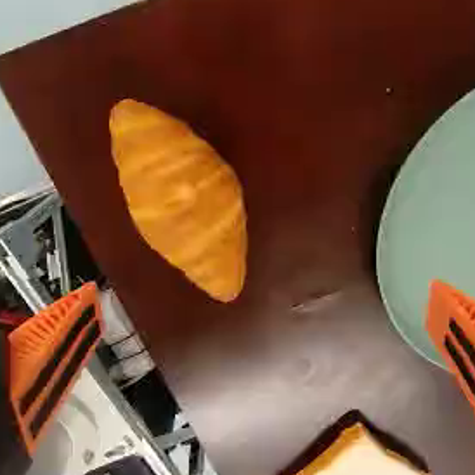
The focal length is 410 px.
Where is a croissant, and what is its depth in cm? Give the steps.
Pixel: (184, 196)
Edges: (109, 124), (245, 260)
Span in the image = sqrt((245 - 109)^2 + (260 - 124)^2) = 192 px
True span: about 12.1 cm
Distance = focal length * true span / span in the image = 410 * 12.1 / 192 = 25.8 cm
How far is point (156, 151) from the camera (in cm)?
24.1
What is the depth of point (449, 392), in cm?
36.7
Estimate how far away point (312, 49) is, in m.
0.26
